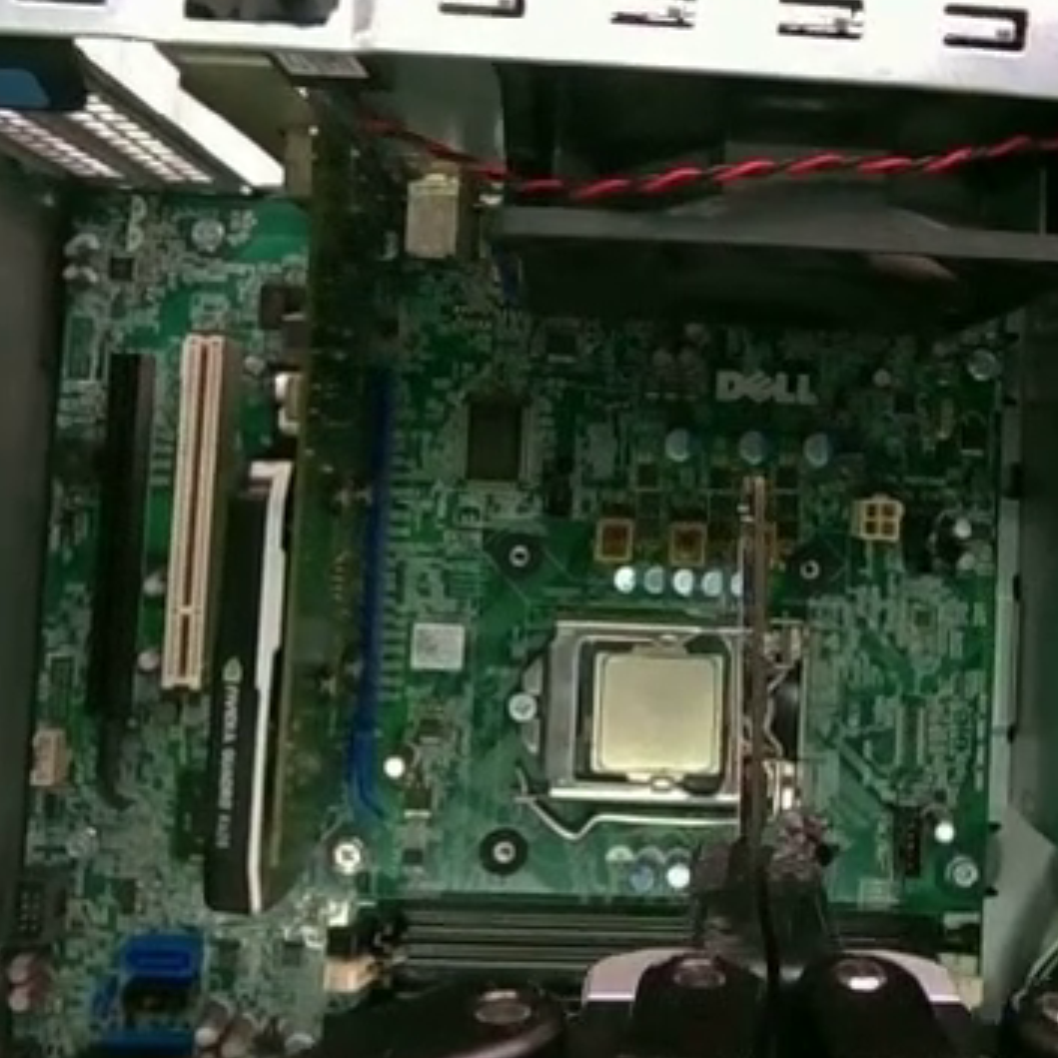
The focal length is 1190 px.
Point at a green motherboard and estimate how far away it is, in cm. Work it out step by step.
Pixel: (493, 729)
Opposite edges: (46, 616), (994, 670)
Apparent span = √((994 − 46)² + (670 − 616)²) = 950 px
Physical span ≈ 24.3 cm
Depth = focal length × physical span ÷ apparent span = 1190 × 24.3 ÷ 950 = 30.4 cm
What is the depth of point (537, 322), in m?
0.31
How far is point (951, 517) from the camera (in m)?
0.31
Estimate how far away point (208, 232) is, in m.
0.30
